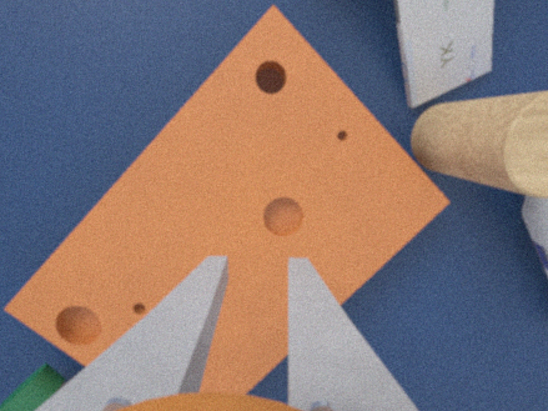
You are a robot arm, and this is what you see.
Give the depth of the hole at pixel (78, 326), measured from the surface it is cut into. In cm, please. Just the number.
1

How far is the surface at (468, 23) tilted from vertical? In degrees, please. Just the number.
61

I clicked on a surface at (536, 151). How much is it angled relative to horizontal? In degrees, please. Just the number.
0

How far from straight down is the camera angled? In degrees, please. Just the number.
11

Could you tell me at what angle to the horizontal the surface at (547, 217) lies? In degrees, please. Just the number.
73

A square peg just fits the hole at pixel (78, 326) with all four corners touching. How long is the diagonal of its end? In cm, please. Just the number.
2

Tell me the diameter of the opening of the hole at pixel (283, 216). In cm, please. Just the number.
2

